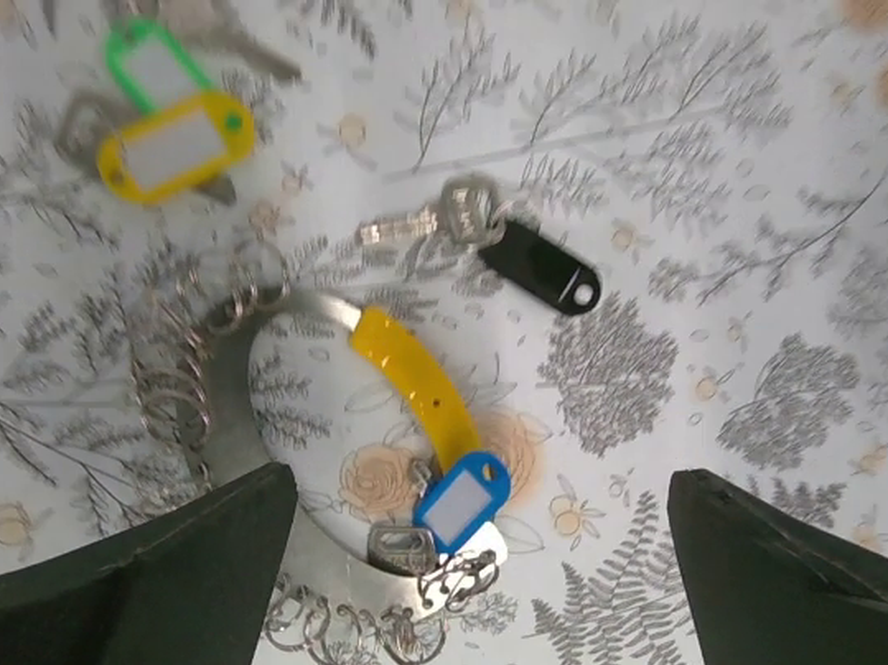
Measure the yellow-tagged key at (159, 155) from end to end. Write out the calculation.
Physical size ≈ 4.9 cm
Edges: (104, 180), (250, 115)
Size in the image = √((250 - 104)² + (180 - 115)²) = 160 px
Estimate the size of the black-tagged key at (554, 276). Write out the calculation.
Physical size ≈ 4.4 cm
Edges: (500, 242), (596, 302)
Size in the image = √((596 - 500)² + (302 - 242)²) = 113 px
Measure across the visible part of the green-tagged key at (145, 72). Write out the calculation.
Physical size ≈ 2.2 cm
Edges: (124, 91), (179, 44)
Size in the image = √((179 - 124)² + (91 - 44)²) = 72 px
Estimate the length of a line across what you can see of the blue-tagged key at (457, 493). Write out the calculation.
Physical size ≈ 2.1 cm
Edges: (443, 478), (484, 521)
Size in the image = √((484 - 443)² + (521 - 478)²) = 59 px
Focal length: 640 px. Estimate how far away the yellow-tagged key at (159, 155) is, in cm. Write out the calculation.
Distance = focal length · physical size / size in the image = 640 · 4.9 / 160 = 19.6 cm
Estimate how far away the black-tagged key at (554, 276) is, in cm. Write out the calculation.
Distance = focal length · physical size / size in the image = 640 · 4.4 / 113 = 24.9 cm
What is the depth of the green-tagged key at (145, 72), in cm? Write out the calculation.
Distance = focal length · physical size / size in the image = 640 · 2.2 / 72 = 19.6 cm
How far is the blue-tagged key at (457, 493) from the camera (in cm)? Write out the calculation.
Distance = focal length · physical size / size in the image = 640 · 2.1 / 59 = 22.8 cm
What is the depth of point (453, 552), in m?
0.237
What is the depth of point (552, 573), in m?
0.260
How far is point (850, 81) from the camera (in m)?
0.267
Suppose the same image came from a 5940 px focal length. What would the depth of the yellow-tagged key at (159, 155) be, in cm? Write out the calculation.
Distance = focal length · physical size / size in the image = 5940 · 4.9 / 160 = 181.9 cm
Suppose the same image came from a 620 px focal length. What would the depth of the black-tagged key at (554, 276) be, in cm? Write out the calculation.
Distance = focal length · physical size / size in the image = 620 · 4.4 / 113 = 24.1 cm
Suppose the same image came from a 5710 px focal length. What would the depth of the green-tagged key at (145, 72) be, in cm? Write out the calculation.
Distance = focal length · physical size / size in the image = 5710 · 2.2 / 72 = 174.5 cm
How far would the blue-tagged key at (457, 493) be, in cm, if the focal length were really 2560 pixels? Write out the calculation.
Distance = focal length · physical size / size in the image = 2560 · 2.1 / 59 = 91.1 cm
